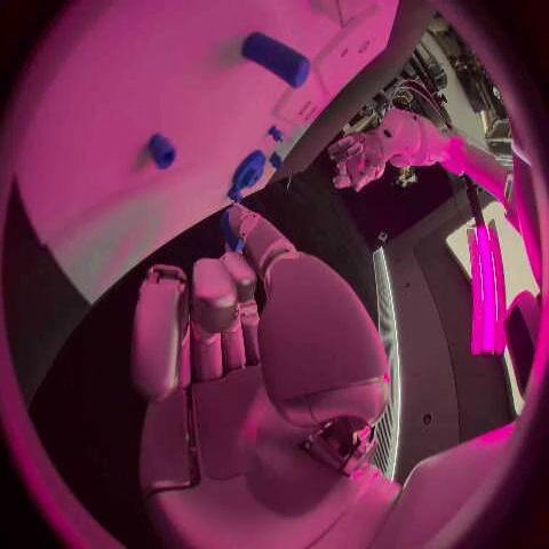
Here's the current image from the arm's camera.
| point (225, 145) range from camera | 133 mm |
| farther one between point (380, 156) and point (279, 204) | point (279, 204) |
| point (279, 204) / point (213, 138) distance | 968 mm |
| point (203, 181)/point (213, 138) farther from lens | point (203, 181) |
| point (222, 175) depth | 179 mm |
| distance from camera to point (275, 133) | 178 mm |
